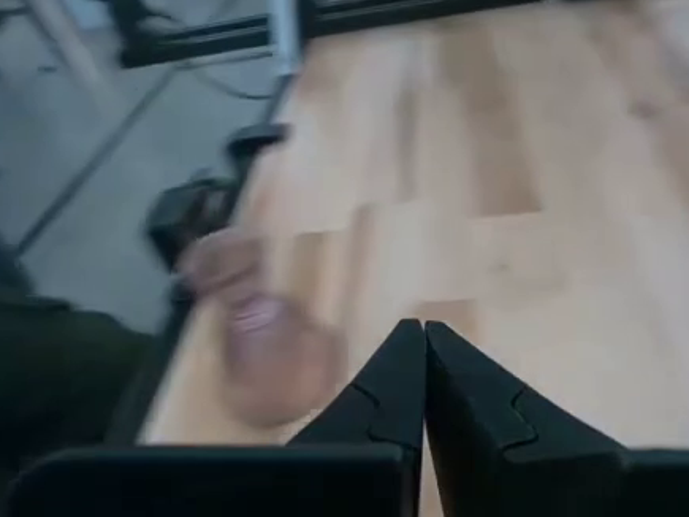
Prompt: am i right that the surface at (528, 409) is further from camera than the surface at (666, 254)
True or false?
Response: False.

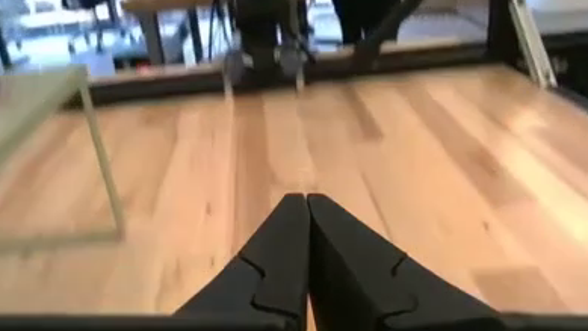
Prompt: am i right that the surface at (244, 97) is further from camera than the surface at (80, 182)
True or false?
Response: True.

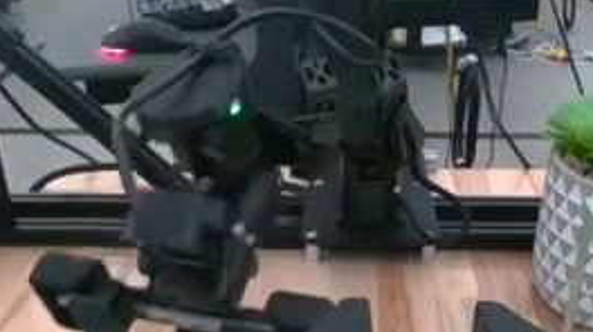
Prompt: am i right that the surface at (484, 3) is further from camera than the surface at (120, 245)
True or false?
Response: True.

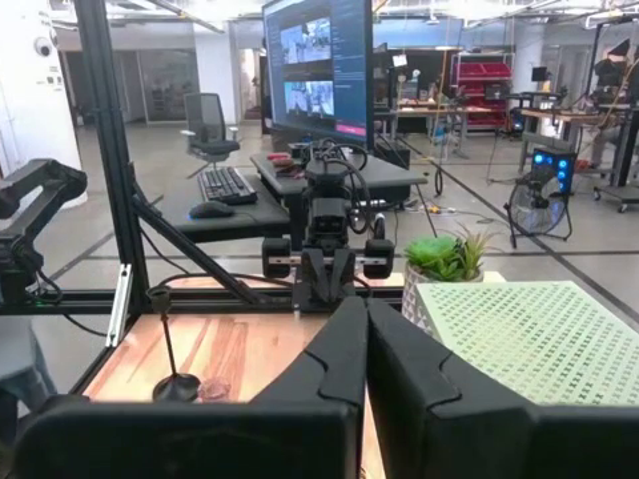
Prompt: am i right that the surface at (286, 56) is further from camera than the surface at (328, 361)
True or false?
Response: True.

